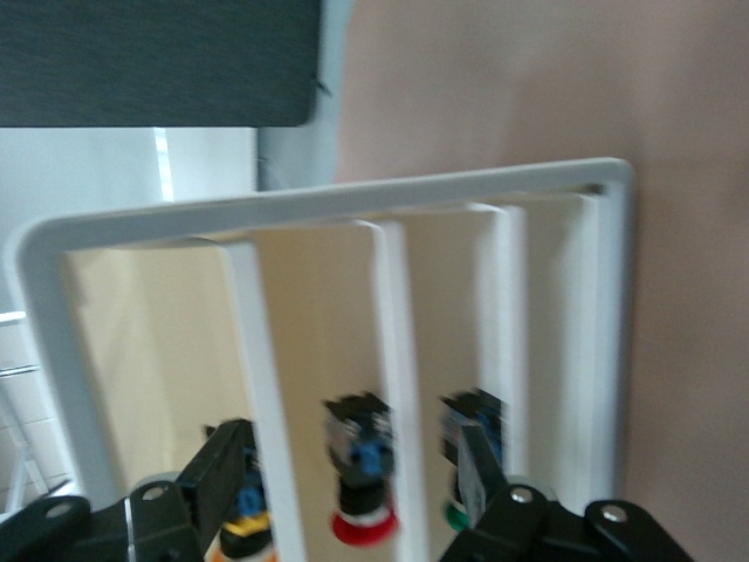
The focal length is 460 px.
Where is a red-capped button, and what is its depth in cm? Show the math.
Location: (361, 516)
Endpoints: (337, 471), (392, 468)
Size in pixels = √((392 - 337)² + (471 - 468)²) = 55 px
Physical size ≈ 3.1 cm
Distance = focal length × physical size / size in pixels = 460 × 3.1 / 55 = 25.9 cm
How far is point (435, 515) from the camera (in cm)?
27.3
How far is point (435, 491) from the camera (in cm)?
27.3
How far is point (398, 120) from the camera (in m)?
0.495
